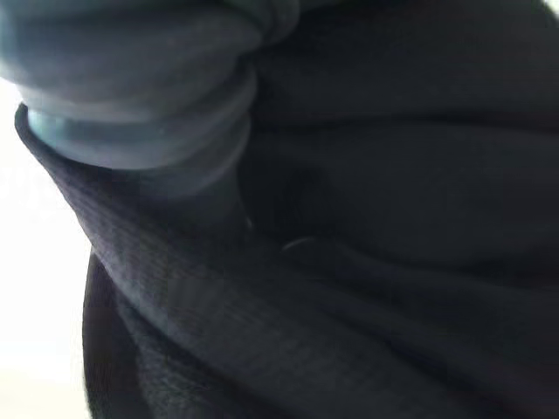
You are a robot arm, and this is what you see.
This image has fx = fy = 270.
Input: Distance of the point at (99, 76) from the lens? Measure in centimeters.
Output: 3.8 cm.
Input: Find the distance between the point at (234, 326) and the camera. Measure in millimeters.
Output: 57 mm.
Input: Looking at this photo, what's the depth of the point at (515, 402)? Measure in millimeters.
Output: 62 mm.
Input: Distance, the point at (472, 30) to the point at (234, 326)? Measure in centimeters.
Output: 8.7 cm.
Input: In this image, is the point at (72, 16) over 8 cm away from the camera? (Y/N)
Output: N.
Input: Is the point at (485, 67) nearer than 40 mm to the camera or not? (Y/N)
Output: N.
